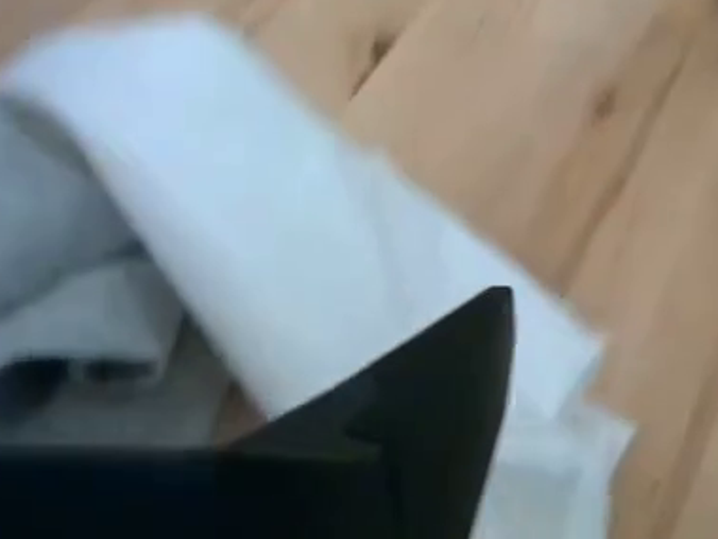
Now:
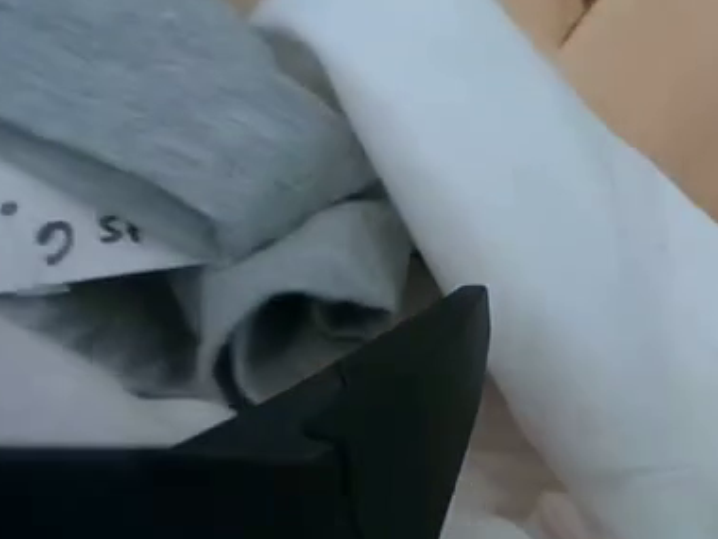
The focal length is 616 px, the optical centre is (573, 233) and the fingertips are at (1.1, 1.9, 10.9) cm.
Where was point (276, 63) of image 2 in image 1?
[20, 132]
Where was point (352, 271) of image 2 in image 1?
[110, 327]
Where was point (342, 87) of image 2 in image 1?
[91, 154]
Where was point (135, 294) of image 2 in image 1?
out of view
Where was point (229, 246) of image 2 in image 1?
out of view
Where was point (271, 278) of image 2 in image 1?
[15, 341]
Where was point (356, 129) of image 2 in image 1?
[107, 192]
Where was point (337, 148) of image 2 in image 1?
[81, 208]
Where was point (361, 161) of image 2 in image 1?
[116, 221]
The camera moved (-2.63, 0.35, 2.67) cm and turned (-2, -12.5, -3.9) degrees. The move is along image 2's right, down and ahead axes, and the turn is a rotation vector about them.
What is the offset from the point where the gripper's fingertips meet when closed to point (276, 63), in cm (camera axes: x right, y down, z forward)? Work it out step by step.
Same point in image 1: (20, 132)
Lens distortion: too large to triangulate
Depth by eye ≈ 15.2 cm
Right of the camera = (x − centre x) × depth / focal length = (276 − 573) × 15.2 / 616 = -7.3 cm
Down from the camera = (y − centre y) × depth / focal length = (63 − 233) × 15.2 / 616 = -4.2 cm
Offset = (right, down, depth) − fingertips = (-7.3, -4.2, 15.2) − (1.1, 1.9, 10.9) = (-8.4, -6.1, 4.3) cm
Between the fingers? no
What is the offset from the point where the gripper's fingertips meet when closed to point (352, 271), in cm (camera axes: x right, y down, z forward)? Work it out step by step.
Same point in image 1: (110, 327)
Lens distortion: small
Corrected for the turn = (110, 327) rotated by (2, 12.5, 3.9) degrees = (291, 271)
Disparity in x = 291 − 352 = -61 px
Pixels from centre = 291 − 573 = -282 px
Depth = (focal length × move right − pixels from centre × move ahead) / disparity = (616 × (-2.63) − (-282) × 2.67) / (-61) = (-1620.08 − (-752.94)) / (-61) = -867.14 / (-61) = 14.2 cm
Right of the camera = (x − centre x) × depth / focal length = (352 − 573) × 14.2 / 616 = -5.1 cm
Down from the camera = (y − centre y) × depth / focal length = (271 − 233) × 14.2 / 616 = 0.9 cm
Offset = (right, down, depth) − fingertips = (-5.1, 0.9, 14.2) − (1.1, 1.9, 10.9) = (-6.2, -1.0, 3.3) cm
Between the fingers? no
